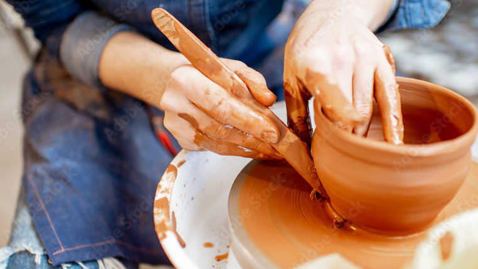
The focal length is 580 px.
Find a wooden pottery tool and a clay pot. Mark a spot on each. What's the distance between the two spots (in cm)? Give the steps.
Wooden pottery tool: pixel (238, 91), depth ~ 53.8 cm
Clay pot: pixel (399, 167), depth ~ 46.0 cm
Difference in the image plane ~ 14.9 cm
Depth difference = 53.8 - 46.0 = 7.8 cm
Straight-line distance = sqrt(difference in the image plane**2 + depth difference**2) = sqrt(14.9**2 + 7.8**2) = 16.8 cm
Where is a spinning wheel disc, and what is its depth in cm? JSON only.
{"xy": [313, 229], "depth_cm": 52.4}
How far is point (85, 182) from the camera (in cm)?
69.9
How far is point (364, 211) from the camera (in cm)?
49.8
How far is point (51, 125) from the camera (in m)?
0.751
